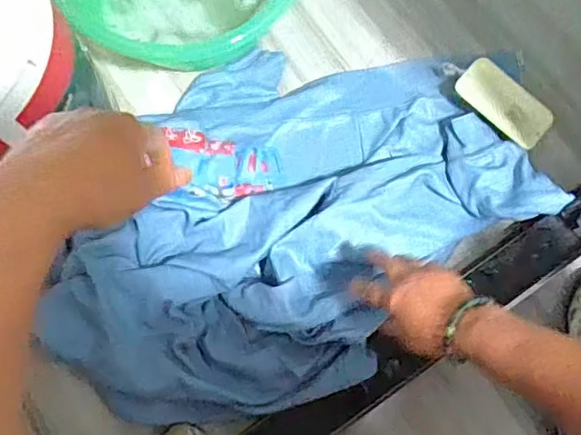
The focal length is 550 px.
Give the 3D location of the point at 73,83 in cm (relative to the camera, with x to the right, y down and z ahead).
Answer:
(-22.2, -13.8, 57.1)

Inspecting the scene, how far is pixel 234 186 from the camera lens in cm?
72.6

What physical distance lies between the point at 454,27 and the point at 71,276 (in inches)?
23.37

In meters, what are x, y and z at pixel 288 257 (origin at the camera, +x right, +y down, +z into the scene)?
(-0.002, 0.048, 0.674)

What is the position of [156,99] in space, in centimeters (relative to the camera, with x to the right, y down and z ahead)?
(-18.6, -16.4, 77.3)

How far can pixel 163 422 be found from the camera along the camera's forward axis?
676 millimetres

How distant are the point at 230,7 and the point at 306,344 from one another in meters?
0.462

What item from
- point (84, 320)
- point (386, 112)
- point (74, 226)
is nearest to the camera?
point (74, 226)

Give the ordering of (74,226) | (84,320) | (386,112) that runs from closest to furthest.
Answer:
(74,226)
(84,320)
(386,112)

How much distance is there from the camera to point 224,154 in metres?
0.708

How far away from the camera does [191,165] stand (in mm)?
681

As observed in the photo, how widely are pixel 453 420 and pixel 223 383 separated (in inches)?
11.23

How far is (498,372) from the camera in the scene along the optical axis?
0.427 meters

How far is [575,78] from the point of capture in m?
0.730

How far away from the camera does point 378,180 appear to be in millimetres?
684

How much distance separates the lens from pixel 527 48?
743 mm

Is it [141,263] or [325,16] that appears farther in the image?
[325,16]

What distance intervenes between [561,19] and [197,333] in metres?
0.629

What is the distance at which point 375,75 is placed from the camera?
742 millimetres

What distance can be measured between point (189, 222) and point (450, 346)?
35.3 cm

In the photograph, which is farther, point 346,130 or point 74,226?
point 346,130

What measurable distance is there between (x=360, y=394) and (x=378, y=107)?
1.232ft
